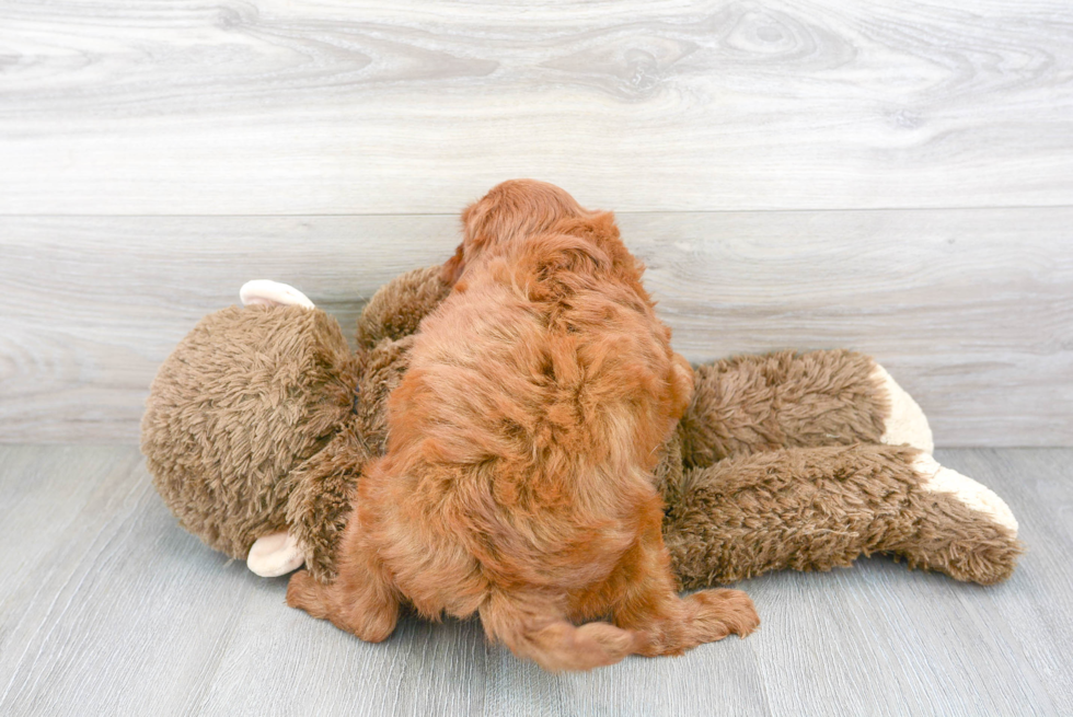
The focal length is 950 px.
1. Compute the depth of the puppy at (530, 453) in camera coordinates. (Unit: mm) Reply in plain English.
The depth is 528 millimeters.
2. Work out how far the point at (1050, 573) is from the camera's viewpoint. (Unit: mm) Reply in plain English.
I'd say 667 millimeters.
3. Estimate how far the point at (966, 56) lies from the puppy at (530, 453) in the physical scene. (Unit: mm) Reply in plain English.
Close to 436 millimeters.
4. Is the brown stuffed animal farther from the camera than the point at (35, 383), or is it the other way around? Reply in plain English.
The point at (35, 383) is farther.
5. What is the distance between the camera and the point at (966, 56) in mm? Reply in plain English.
Close to 677 millimeters.
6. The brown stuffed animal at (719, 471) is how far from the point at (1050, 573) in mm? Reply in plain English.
Approximately 240 millimeters.
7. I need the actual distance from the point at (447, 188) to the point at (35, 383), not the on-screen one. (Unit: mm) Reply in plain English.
About 394 millimeters apart.
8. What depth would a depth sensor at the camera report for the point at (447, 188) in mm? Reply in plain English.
Estimated at 710 millimeters.
